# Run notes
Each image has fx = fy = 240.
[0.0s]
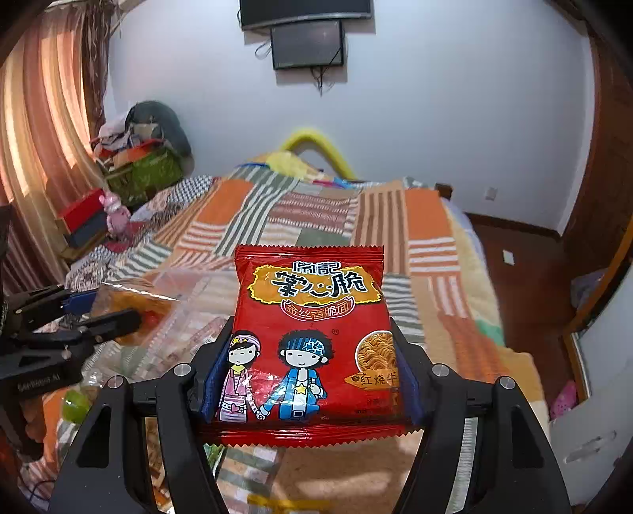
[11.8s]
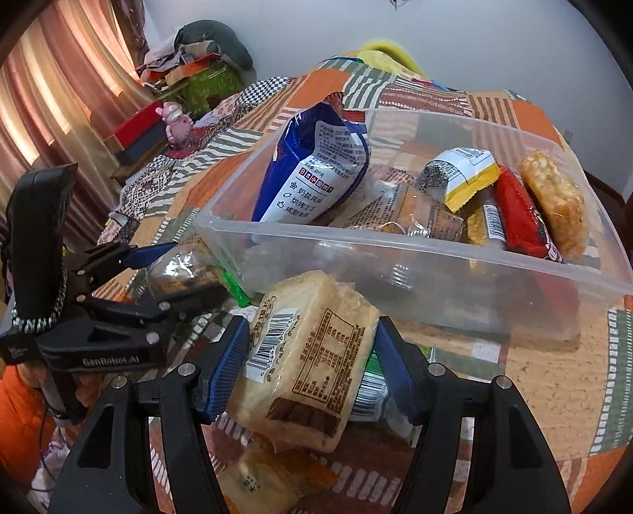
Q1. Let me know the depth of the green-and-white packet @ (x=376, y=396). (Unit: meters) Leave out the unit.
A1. 0.094

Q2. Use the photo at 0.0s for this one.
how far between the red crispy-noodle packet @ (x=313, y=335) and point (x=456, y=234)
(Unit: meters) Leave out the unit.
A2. 0.481

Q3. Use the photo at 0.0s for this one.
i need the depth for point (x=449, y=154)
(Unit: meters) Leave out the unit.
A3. 1.222

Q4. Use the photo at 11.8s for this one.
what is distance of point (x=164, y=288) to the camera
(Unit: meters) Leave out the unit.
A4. 0.163

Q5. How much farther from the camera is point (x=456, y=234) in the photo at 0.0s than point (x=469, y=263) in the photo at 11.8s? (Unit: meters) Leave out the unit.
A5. 0.372

